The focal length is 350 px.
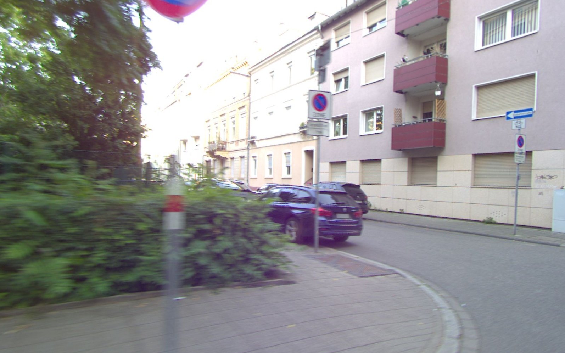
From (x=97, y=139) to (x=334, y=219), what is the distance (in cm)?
1104

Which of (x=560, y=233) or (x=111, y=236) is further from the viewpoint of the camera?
(x=560, y=233)

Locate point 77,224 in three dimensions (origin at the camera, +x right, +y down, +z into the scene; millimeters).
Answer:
(-2227, 497, 3688)

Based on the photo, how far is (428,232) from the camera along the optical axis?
37.8 feet

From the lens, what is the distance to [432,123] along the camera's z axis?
51.9 feet

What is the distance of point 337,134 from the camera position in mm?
22495

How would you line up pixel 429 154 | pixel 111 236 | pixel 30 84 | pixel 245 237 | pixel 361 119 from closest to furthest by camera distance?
pixel 111 236 < pixel 245 237 < pixel 30 84 < pixel 429 154 < pixel 361 119

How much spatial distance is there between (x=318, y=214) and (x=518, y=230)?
8.32m

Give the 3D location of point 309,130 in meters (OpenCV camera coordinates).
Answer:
(0.57, -0.95, 7.57)

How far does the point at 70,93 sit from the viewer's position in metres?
12.4

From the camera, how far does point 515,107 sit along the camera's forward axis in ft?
38.7

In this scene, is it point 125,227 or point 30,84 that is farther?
point 30,84

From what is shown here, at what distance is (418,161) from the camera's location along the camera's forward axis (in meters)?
17.5

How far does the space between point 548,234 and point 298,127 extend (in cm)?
1638

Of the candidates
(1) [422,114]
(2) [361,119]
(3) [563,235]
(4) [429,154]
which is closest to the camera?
(3) [563,235]

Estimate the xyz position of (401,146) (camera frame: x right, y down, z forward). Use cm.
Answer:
(591, -145, 1766)

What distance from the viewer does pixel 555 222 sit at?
12155 millimetres

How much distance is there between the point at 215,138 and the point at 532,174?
2881 centimetres

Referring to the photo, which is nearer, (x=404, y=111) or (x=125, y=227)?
(x=125, y=227)

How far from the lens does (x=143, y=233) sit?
4.11 meters

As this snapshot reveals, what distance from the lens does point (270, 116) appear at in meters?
29.9

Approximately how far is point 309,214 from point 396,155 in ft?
38.0

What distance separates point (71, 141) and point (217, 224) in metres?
10.6
